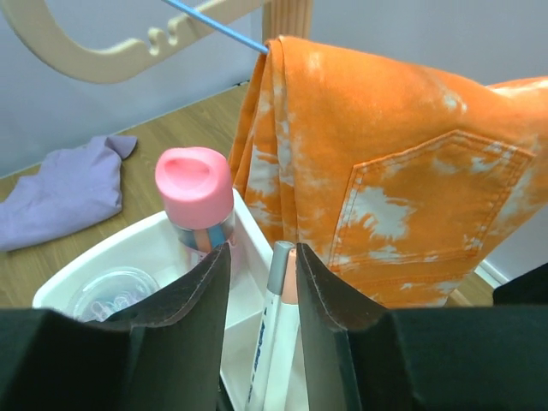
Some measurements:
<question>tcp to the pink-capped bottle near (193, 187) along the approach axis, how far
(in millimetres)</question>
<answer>44 mm.</answer>
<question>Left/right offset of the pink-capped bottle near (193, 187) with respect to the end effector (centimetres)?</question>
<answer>3.8 cm left.</answer>
